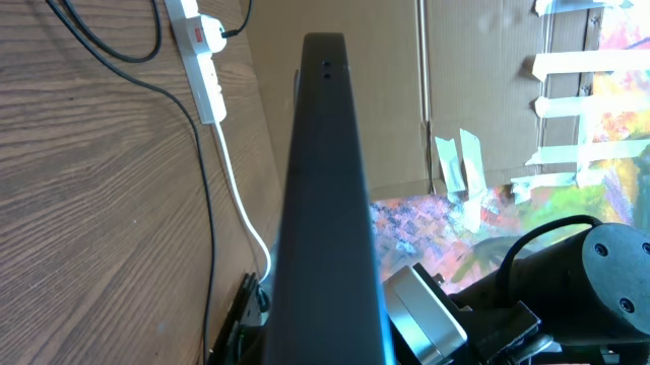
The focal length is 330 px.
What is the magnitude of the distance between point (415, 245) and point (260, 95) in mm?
669

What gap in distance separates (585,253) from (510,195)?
3.061 feet

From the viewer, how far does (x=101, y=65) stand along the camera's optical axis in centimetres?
31.6

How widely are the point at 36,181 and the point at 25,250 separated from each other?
50 mm

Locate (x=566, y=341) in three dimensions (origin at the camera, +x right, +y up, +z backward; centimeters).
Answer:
(13.5, -8.9, -18.4)

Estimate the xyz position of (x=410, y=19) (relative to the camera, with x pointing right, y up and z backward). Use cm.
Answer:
(21.2, 40.8, -81.9)

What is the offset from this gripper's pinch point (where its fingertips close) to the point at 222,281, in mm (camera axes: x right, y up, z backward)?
(-161, -121, -422)

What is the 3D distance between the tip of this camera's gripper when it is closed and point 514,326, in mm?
101

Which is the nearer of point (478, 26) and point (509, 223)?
point (478, 26)

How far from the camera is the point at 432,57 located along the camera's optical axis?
851 mm

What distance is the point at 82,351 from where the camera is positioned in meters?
0.26

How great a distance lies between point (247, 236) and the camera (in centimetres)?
64.7

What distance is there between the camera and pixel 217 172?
21.63 inches

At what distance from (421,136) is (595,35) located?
0.48 metres

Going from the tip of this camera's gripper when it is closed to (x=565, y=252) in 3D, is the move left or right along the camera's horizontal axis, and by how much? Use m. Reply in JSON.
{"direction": "right", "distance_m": 0.131}

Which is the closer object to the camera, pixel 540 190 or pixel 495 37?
pixel 495 37

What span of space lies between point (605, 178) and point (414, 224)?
0.57m

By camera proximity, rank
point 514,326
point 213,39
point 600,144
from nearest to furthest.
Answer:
point 514,326 → point 213,39 → point 600,144

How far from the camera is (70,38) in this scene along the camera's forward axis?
0.930 ft

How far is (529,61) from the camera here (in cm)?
84.9

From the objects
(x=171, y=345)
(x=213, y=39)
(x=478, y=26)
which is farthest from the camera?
(x=478, y=26)

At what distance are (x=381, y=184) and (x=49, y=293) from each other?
840 millimetres

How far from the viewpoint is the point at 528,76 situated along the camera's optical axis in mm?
863

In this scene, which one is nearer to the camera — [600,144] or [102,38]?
[102,38]

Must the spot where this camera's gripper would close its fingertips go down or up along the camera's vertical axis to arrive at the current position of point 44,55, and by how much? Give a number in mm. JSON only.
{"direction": "up", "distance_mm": 134}

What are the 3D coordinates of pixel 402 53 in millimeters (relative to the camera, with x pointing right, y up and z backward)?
(198, 336, -849)

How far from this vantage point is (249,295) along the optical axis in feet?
1.87
